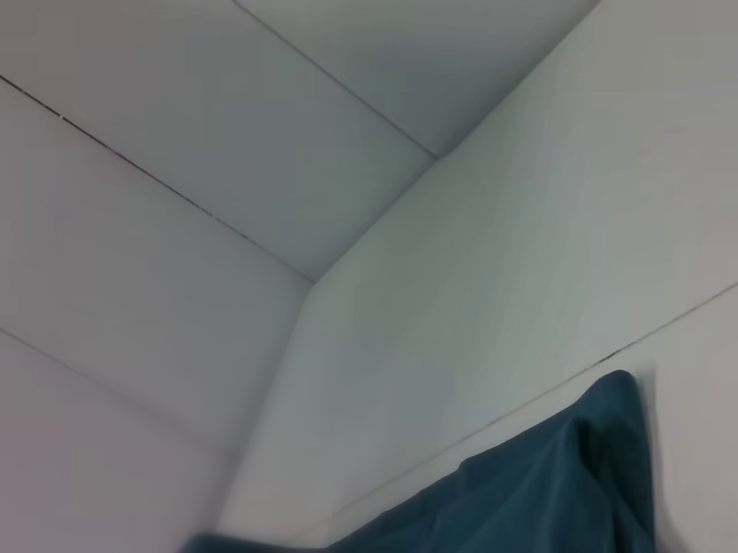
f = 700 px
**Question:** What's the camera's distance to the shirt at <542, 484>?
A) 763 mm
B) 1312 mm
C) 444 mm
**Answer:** C)

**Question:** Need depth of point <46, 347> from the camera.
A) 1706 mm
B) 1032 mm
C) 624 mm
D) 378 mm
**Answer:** B)

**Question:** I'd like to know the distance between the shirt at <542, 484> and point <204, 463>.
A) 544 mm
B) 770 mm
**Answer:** B)

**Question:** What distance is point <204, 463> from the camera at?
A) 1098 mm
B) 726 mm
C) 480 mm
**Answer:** A)

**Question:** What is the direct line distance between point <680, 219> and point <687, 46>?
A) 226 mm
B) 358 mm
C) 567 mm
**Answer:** A)

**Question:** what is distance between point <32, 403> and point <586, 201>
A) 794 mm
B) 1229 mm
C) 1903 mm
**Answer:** A)

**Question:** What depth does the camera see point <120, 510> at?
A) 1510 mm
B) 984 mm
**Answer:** B)

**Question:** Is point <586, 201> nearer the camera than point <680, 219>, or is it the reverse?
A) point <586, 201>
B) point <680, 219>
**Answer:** B)

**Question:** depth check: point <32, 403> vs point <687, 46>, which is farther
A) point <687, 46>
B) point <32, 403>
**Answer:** B)

